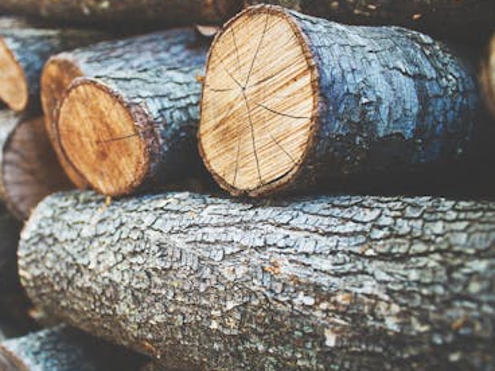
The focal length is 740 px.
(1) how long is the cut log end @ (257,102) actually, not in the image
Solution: 24.0 centimetres
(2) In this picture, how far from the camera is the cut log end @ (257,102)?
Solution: 93.8 centimetres
